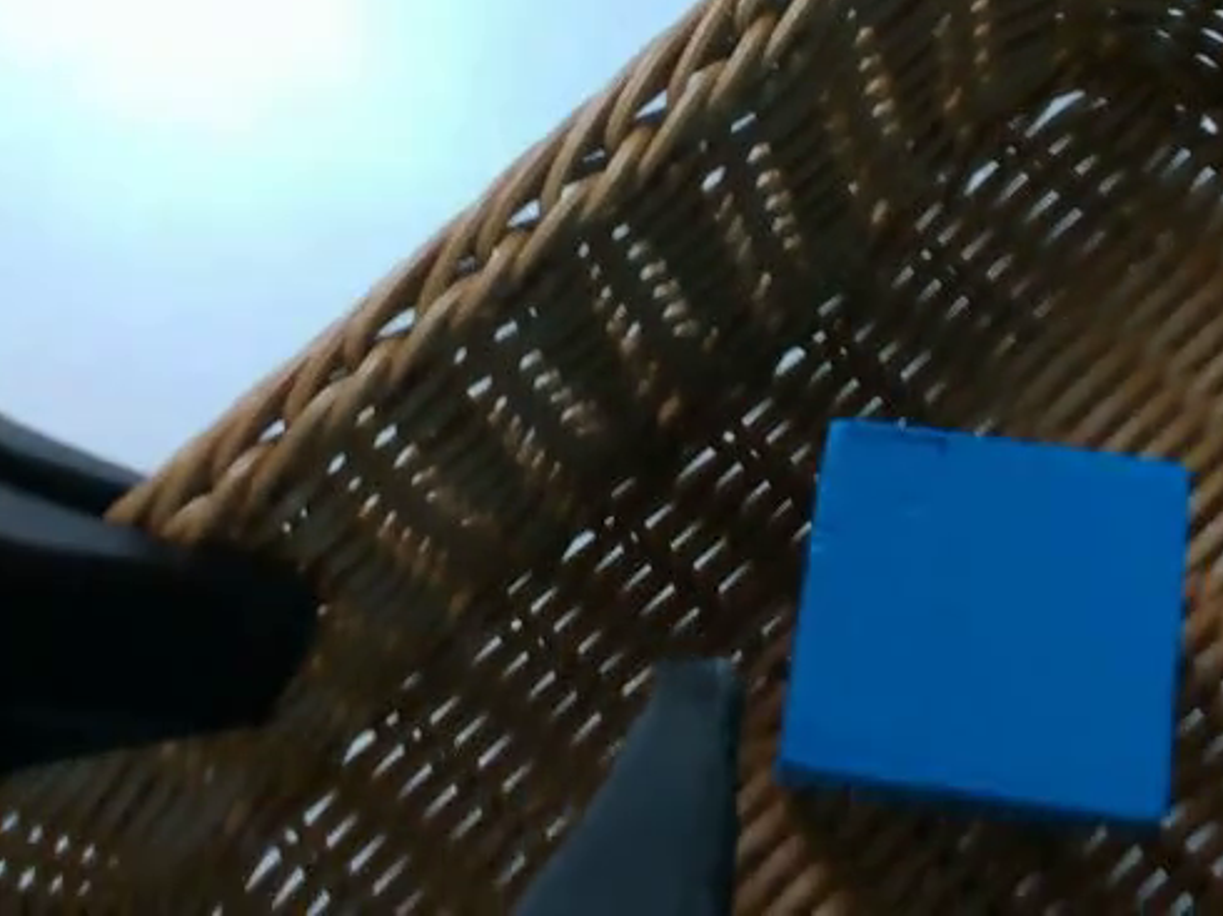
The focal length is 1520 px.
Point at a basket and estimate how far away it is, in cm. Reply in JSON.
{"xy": [1111, 128], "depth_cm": 33.0}
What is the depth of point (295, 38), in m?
0.47
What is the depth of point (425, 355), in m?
0.22
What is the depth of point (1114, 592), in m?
0.18
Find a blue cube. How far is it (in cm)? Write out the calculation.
Location: (989, 647)
Edge pixels: (803, 597), (1179, 647)
Size in the image = √((1179 − 803)² + (647 − 597)²) = 379 px
True size ≈ 4.4 cm
Distance = focal length × true size ÷ size in the image = 1520 × 4.4 ÷ 379 = 17.6 cm
